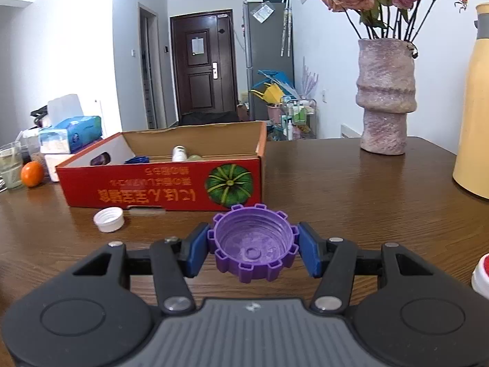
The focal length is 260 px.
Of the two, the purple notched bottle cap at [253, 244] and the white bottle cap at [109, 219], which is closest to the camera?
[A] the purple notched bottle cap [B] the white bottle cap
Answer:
[A] the purple notched bottle cap
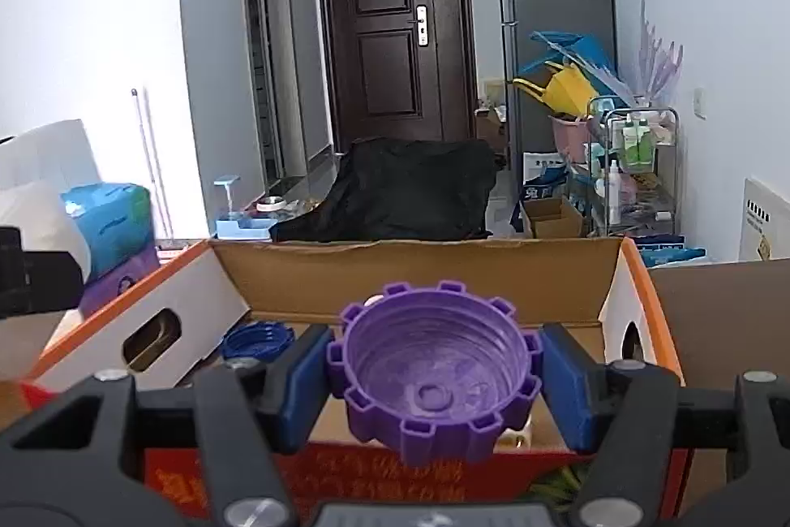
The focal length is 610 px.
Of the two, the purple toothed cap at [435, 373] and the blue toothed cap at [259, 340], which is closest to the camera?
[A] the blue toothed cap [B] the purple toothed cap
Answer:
[B] the purple toothed cap
